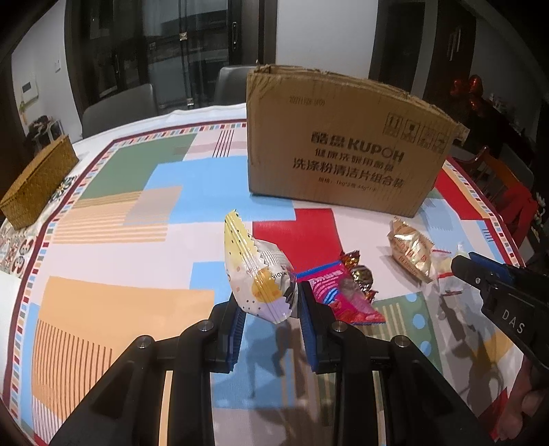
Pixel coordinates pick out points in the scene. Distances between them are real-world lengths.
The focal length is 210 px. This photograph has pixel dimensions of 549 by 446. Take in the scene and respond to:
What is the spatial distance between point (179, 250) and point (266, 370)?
150mm

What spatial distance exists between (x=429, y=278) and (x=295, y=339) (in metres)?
0.15

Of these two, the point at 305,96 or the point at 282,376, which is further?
the point at 305,96

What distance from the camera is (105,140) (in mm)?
455

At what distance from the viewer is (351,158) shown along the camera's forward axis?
0.20m

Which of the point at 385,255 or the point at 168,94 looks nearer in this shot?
the point at 385,255

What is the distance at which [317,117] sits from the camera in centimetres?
17.6

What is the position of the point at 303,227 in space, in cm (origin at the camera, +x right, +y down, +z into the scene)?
(3.5, -0.6, 23.6)

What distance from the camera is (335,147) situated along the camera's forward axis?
19.8 centimetres

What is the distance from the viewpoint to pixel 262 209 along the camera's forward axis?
253 mm

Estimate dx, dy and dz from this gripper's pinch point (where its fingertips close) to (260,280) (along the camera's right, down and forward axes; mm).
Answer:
(-4, -17, -50)

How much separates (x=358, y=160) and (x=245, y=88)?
2.392 feet

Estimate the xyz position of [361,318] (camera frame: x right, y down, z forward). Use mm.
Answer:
(70, 67, 146)

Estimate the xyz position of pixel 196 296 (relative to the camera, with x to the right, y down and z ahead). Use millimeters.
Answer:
(-70, 59, 181)

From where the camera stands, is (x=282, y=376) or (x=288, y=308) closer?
(x=288, y=308)

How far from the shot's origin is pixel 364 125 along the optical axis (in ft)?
0.56

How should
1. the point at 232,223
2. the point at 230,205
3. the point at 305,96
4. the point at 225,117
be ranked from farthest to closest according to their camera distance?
1. the point at 225,117
2. the point at 230,205
3. the point at 305,96
4. the point at 232,223

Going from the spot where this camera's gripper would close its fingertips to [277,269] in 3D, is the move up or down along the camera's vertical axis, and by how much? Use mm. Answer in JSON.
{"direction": "up", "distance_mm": 20}

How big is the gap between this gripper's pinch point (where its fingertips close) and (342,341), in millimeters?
69

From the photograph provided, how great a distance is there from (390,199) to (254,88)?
20.2 centimetres

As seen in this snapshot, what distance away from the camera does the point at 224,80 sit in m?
0.67

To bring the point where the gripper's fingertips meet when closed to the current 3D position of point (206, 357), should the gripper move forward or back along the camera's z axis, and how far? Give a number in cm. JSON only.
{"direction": "back", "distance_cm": 6.8}

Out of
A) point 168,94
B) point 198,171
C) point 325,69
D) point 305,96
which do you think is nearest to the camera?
point 305,96

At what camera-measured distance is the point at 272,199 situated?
0.27 metres

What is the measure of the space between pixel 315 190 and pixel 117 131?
2.218 ft

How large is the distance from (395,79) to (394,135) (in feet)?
10.55

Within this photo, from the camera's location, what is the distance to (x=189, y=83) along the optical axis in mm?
1089
